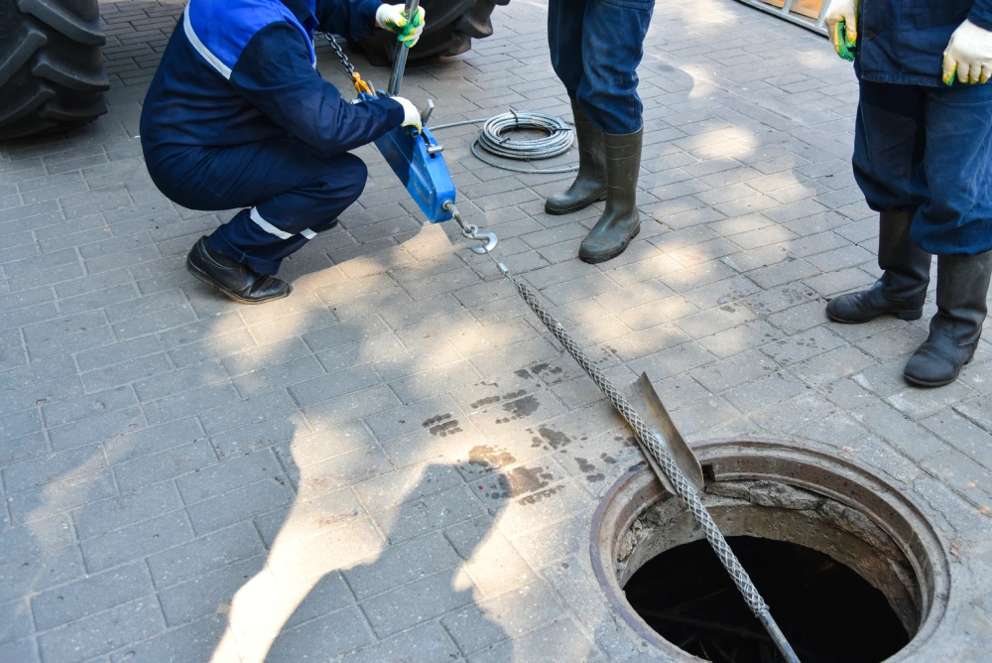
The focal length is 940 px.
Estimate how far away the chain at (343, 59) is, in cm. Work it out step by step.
Edges: (323, 32), (372, 95)
Physical size ≈ 30.8 cm
Size in pixels = √((372 - 323)² + (95 - 32)²) = 80 px
Distance = focal length × physical size / size in pixels = 940 × 30.8 / 80 = 361.9 cm
